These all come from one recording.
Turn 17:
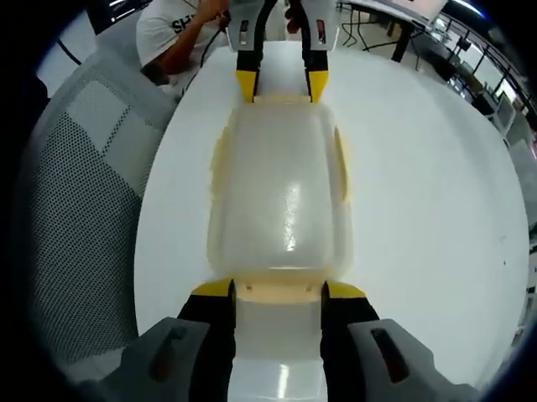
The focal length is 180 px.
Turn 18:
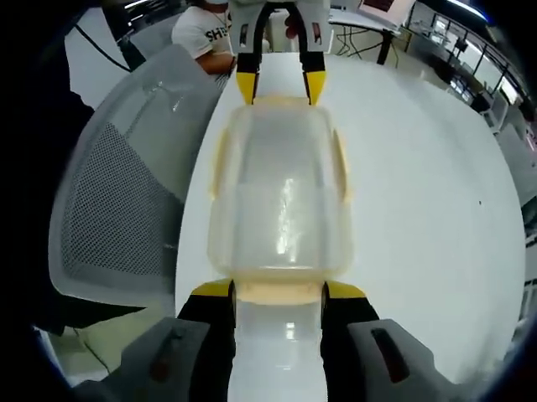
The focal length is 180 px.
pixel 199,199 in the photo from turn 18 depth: 23.6 cm.
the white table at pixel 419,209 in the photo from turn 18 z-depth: 20.5 cm.
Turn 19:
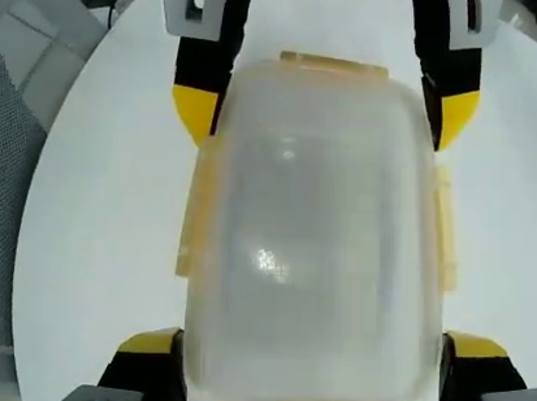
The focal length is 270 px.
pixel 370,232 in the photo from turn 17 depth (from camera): 13.5 cm.
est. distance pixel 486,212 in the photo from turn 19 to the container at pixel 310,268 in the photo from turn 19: 16.5 cm.
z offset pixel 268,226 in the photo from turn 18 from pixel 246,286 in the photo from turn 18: 7.0 cm.
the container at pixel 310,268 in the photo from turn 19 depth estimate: 17.2 cm.
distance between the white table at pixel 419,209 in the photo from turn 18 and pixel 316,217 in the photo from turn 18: 17.7 cm.
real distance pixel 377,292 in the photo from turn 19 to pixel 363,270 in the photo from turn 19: 1.8 cm.
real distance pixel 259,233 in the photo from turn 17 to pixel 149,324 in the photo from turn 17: 15.1 cm.
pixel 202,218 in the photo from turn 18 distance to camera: 22.5 cm.
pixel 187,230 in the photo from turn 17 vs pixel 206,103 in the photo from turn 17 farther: Pixel 206,103 in the photo from turn 17.
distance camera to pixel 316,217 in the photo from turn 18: 18.6 cm.
